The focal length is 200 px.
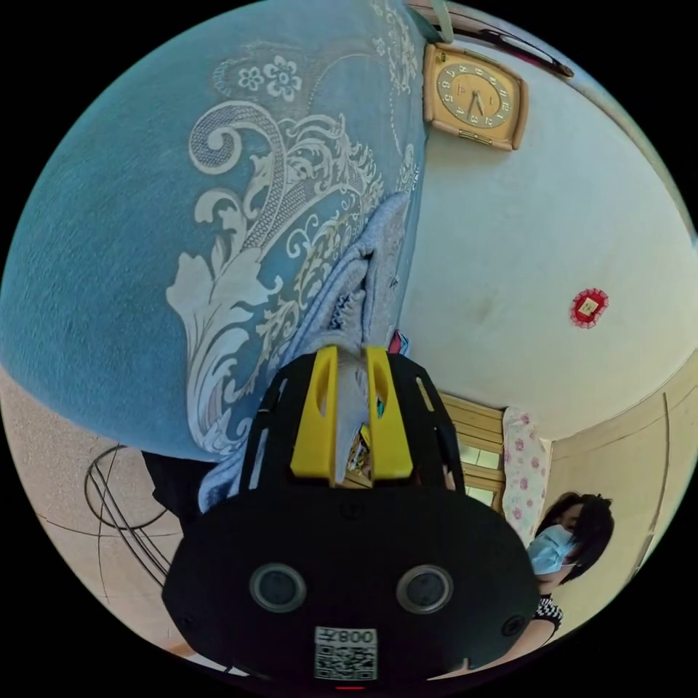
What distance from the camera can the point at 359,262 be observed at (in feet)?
0.727

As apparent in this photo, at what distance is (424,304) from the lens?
1.059 m

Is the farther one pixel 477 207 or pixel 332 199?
pixel 477 207

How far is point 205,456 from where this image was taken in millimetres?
109

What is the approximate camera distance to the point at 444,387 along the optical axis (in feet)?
5.675

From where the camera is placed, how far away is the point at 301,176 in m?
0.102

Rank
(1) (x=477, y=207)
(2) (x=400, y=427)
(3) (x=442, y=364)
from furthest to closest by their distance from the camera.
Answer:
(3) (x=442, y=364) → (1) (x=477, y=207) → (2) (x=400, y=427)

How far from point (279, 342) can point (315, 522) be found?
128 millimetres

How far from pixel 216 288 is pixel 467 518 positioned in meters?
0.132

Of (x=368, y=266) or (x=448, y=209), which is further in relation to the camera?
(x=448, y=209)

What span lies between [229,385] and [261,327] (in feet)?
0.133

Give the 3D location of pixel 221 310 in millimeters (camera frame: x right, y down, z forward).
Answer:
(-65, -22, 89)

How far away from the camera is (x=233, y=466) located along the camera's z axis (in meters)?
0.128

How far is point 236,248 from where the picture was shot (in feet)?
0.277

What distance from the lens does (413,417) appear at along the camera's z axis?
0.257ft

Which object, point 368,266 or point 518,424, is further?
point 518,424

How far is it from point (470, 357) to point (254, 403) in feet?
4.719

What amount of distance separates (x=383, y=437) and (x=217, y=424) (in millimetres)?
99

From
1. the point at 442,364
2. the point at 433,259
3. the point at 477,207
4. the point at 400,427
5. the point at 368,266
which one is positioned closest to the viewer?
the point at 400,427

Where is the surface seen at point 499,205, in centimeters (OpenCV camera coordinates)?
(53.8, -53.7, 49.7)

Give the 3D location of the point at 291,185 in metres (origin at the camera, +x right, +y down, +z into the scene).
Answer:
(-0.037, -0.106, 0.099)

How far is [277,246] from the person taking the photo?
0.365ft

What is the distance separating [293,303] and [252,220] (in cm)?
7.2
